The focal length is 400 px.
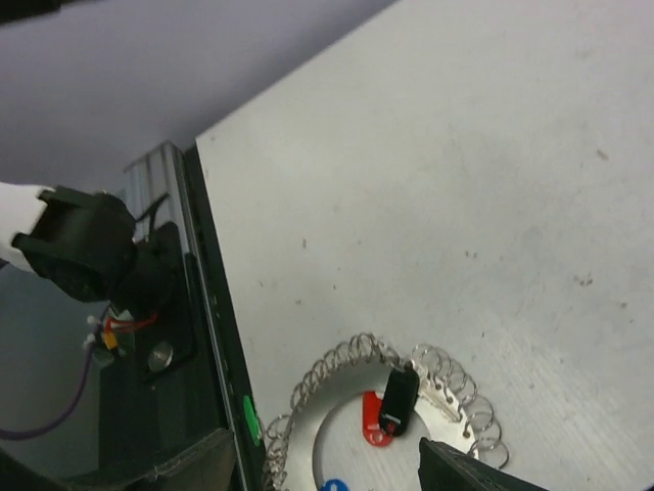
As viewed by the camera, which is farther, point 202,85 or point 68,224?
point 202,85

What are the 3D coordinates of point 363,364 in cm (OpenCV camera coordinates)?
(2.9, 9.2, 30.6)

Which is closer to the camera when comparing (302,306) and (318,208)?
(302,306)

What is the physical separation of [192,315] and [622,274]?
36.2 cm

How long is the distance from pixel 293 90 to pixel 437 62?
201 millimetres

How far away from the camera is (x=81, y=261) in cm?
32.4

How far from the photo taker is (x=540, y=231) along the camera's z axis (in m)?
0.297

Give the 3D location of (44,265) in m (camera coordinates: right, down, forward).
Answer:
(-0.231, 0.018, 0.328)

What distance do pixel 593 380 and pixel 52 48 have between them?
0.671 metres

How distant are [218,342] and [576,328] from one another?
296mm

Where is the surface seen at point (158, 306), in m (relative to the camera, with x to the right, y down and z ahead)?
(-0.174, 0.065, 0.421)

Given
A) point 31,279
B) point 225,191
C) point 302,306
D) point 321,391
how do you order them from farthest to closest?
point 31,279 → point 225,191 → point 302,306 → point 321,391

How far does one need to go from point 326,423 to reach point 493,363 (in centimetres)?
12.7

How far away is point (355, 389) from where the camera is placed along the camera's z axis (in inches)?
11.77

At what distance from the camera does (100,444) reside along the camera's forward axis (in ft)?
1.238

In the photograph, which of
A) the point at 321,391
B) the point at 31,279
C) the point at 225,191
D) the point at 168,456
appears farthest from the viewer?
the point at 31,279

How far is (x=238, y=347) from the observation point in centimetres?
37.0

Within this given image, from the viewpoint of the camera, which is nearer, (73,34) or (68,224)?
(68,224)

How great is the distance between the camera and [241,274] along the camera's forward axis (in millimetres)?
417

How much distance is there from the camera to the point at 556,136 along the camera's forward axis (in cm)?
33.1

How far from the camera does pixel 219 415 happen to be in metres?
0.338

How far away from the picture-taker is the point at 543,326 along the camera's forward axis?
263 millimetres

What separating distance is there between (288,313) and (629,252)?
261 mm
